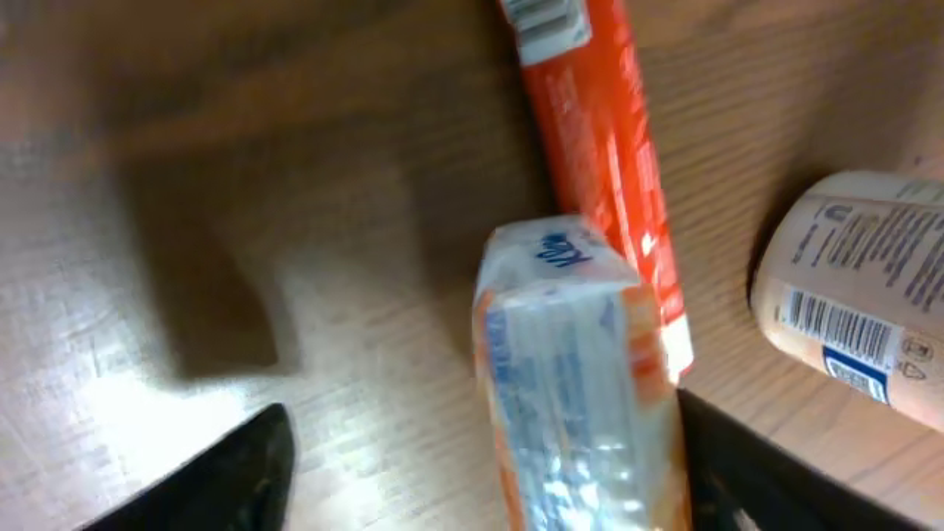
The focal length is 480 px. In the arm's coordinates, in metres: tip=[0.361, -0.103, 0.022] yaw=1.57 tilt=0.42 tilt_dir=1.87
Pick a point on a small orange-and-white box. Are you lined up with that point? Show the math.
Small orange-and-white box: pixel (578, 387)
Where the gripper would land: (466, 439)
Offset right in the picture ≈ 0.009 m
Offset up in the picture ≈ 0.022 m
Picture right, in the arm's axes = (cos(yaw), sin(yaw)) = (cos(1.57), sin(1.57)) = (0.001, 1.000)
Picture up, in the arm's axes = (-sin(yaw), cos(yaw)) = (-1.000, 0.001)
Move = offset right × picture right + offset up × picture up = 0.009 × (0.001, 1.000) + 0.022 × (-1.000, 0.001) = (-0.022, 0.009) m
New position = tip + move = (0.361, -0.103) + (-0.022, 0.009) = (0.339, -0.094) m
Length of the move = √((-0.022)² + 0.009²) = 0.024 m
Lined up (within 0.02 m)? 0.024 ≥ 0.02, so no
